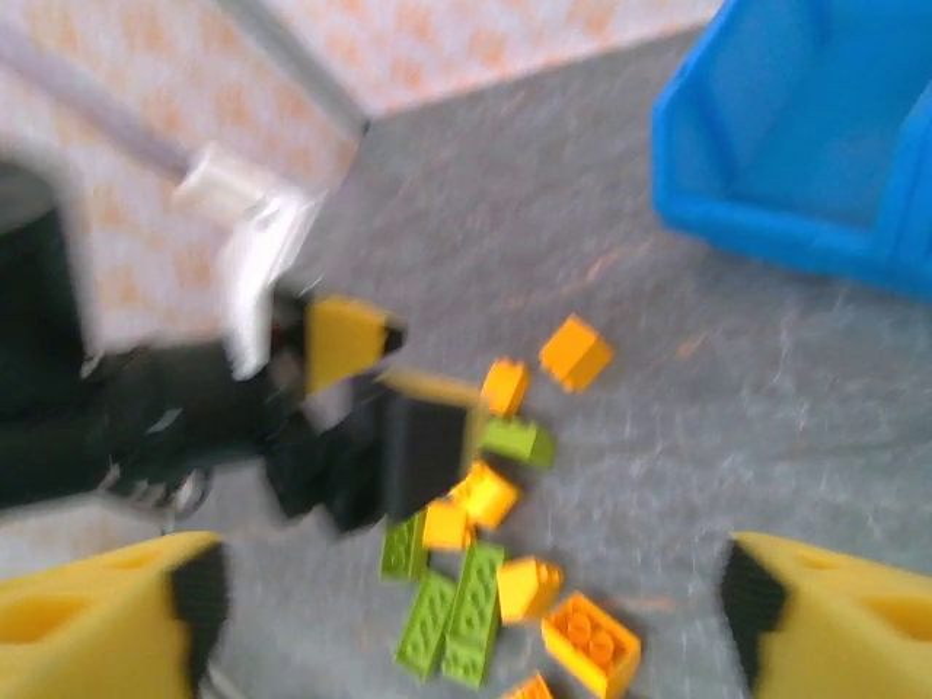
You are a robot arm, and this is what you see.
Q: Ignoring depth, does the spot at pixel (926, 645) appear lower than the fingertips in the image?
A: Yes
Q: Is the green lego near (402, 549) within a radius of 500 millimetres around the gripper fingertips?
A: Yes
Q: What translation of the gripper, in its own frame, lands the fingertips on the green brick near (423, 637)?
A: Left: 35 millimetres / down: 289 millimetres / forward: 201 millimetres
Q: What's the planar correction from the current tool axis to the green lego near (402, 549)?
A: Left: 54 millimetres / down: 260 millimetres
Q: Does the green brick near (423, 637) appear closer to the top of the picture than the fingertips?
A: No
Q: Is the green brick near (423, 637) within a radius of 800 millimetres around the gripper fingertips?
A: Yes
